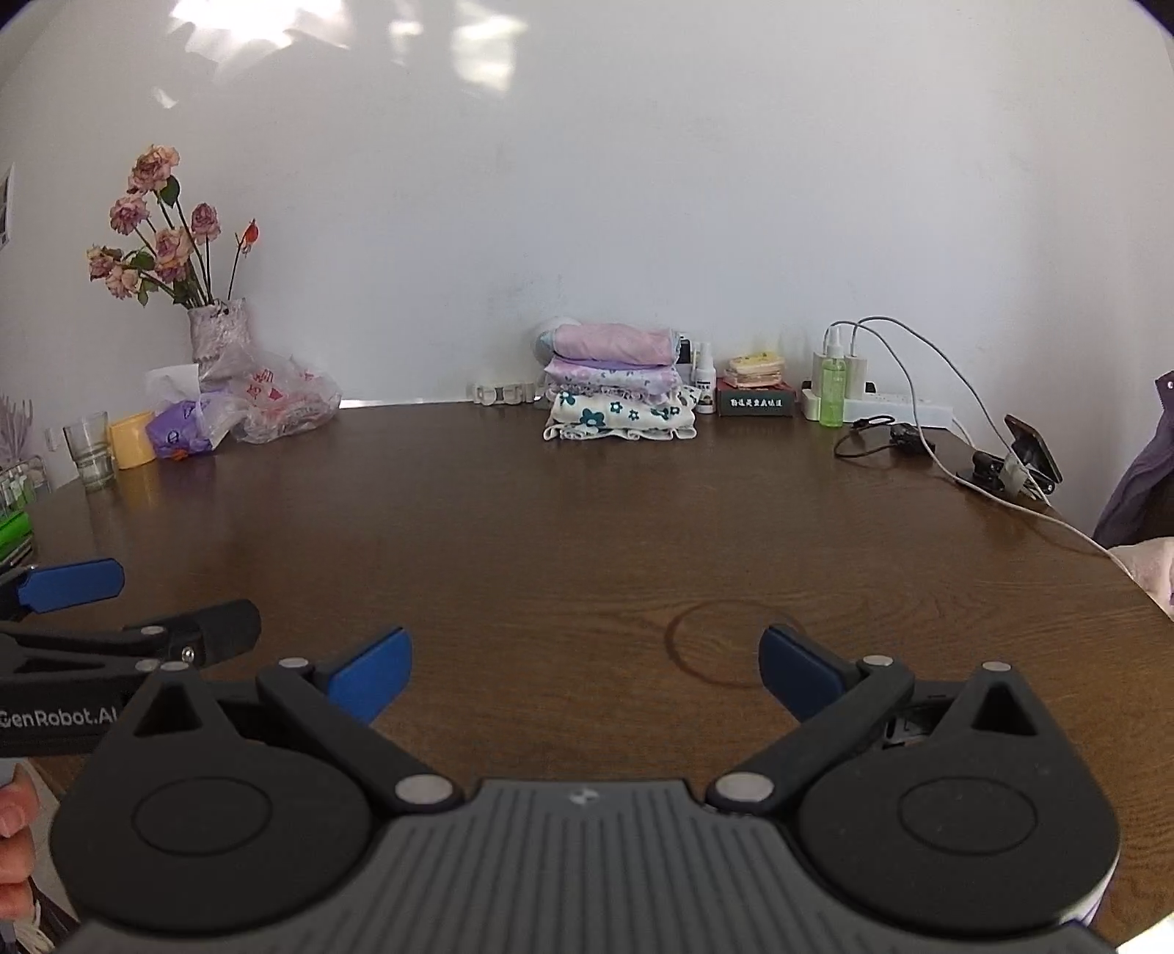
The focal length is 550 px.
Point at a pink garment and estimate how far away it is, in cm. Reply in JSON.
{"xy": [580, 343], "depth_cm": 60.0}
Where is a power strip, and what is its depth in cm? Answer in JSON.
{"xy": [935, 415], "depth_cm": 63.6}
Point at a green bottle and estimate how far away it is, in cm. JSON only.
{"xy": [833, 372], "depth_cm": 63.1}
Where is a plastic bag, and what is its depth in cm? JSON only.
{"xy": [287, 398], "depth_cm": 76.4}
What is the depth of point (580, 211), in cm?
73.4
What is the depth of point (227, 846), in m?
0.038
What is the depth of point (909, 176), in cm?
60.7
